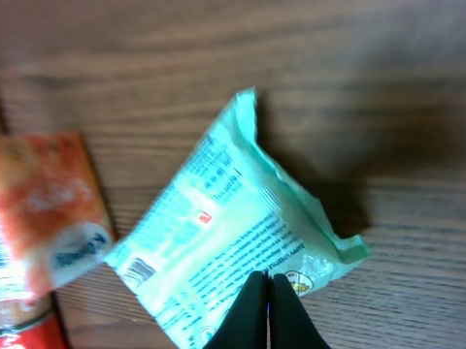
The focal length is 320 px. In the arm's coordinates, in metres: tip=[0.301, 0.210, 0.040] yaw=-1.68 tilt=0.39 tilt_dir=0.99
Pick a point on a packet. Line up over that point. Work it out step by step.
Packet: pixel (233, 222)
Going straight down, the gripper lands at: (290, 255)
Gap right in the picture ≈ -0.025 m
Gap up in the picture ≈ 0.007 m
Picture right, in the arm's axes = (cos(yaw), sin(yaw)) = (cos(-1.68), sin(-1.68)) = (-0.109, -0.994)
Picture up, in the arm's axes = (-sin(yaw), cos(yaw)) = (0.994, -0.109)
Move = gap right × picture right + gap up × picture up = -0.025 × (-0.109, -0.994) + 0.007 × (0.994, -0.109) = (0.010, 0.024) m
Goal = tip + move = (0.301, 0.210) + (0.010, 0.024) = (0.311, 0.234) m
Length of the move = √(0.010² + 0.024²) = 0.026 m
Lined up to begin with (within 0.02 m)? 0.026 ≥ 0.02, so no
